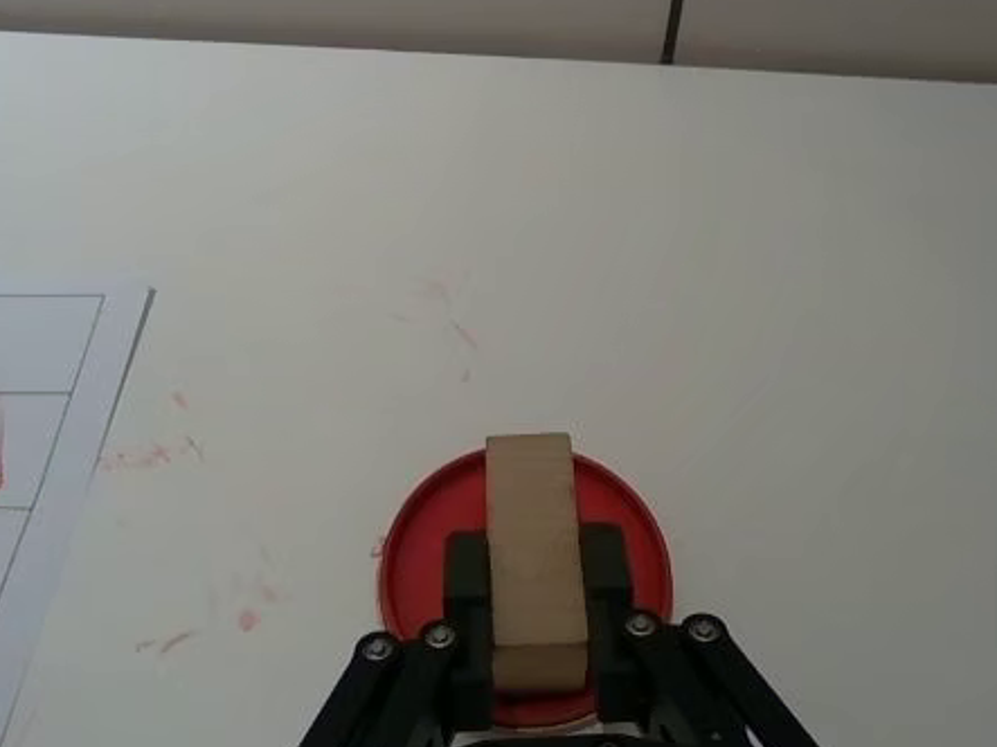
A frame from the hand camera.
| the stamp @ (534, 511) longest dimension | 4.8 cm |
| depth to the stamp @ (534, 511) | 16.9 cm |
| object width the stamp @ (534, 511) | 1.7 cm |
